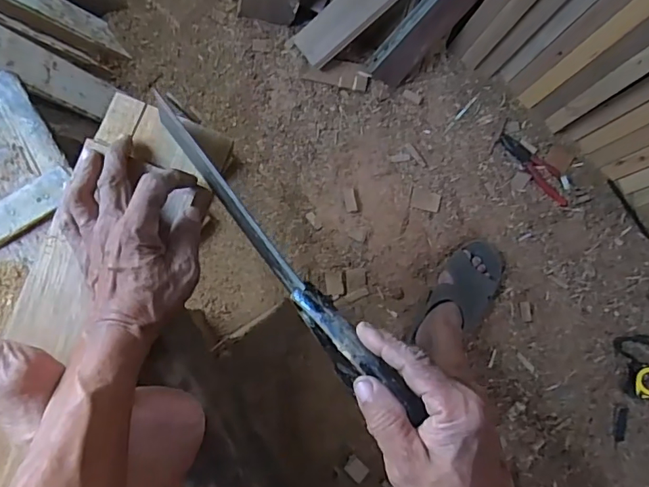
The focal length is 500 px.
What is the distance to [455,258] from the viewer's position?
41.57 inches

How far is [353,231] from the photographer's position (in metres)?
1.059

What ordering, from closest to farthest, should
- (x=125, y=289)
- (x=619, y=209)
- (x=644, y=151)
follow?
1. (x=125, y=289)
2. (x=644, y=151)
3. (x=619, y=209)

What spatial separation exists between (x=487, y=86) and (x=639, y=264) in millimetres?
485

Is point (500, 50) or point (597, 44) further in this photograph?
point (500, 50)

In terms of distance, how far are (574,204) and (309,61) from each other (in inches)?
24.71

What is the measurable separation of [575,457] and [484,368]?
0.854 ft

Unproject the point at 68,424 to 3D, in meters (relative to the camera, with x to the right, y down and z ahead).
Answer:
(-0.163, 0.116, 0.318)

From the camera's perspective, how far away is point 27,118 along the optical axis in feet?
1.574

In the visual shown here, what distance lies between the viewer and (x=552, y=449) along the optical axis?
41.92 inches

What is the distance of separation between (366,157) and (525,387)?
1.946 ft

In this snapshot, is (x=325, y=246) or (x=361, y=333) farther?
(x=325, y=246)

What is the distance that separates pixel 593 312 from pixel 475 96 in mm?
518

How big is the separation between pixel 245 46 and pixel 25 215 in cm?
67.9

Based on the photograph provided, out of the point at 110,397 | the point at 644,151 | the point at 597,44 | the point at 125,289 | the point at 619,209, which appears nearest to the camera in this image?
the point at 110,397

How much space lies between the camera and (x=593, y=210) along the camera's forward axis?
1046 millimetres

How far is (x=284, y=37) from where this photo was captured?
1024 millimetres

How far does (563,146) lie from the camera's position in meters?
1.040

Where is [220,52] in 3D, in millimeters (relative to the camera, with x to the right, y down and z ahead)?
(-215, -394, 1022)

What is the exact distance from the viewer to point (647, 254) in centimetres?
103.3

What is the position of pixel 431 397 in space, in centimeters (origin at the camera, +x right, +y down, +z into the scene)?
(6.9, 9.9, 32.2)

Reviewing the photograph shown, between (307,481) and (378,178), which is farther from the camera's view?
(378,178)

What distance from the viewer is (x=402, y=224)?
106.3cm
